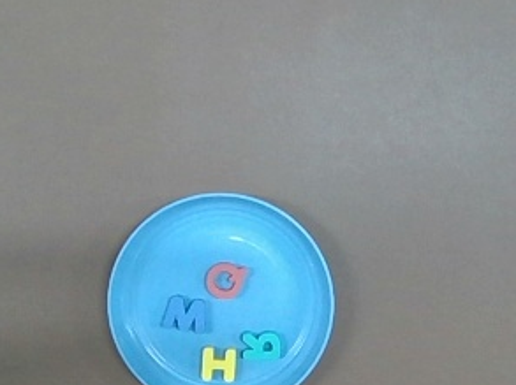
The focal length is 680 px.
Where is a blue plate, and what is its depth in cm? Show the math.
Pixel: (140, 338)
Edge pixels: (108, 305), (335, 305)
Apparent size = 335 - 108 = 227 px
Real size ≈ 19.8 cm
Depth = focal length * real size / apparent size = 680 * 19.8 / 227 = 59.3 cm
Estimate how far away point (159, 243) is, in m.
0.60
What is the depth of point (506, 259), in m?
0.61
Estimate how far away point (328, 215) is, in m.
0.61
